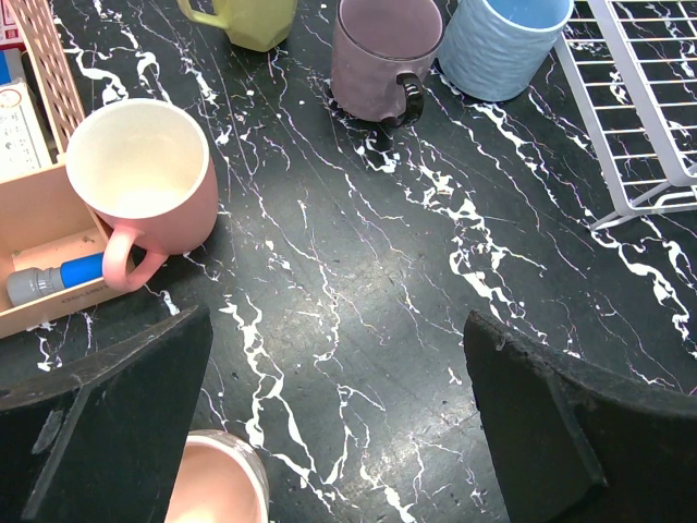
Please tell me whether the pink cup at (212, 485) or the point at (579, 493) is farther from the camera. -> The pink cup at (212, 485)
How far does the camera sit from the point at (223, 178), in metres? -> About 0.370 m
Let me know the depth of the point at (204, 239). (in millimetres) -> About 337 mm
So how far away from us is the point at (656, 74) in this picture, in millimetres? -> About 478 mm
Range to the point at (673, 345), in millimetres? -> About 378 mm
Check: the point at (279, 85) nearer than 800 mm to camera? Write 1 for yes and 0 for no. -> 1
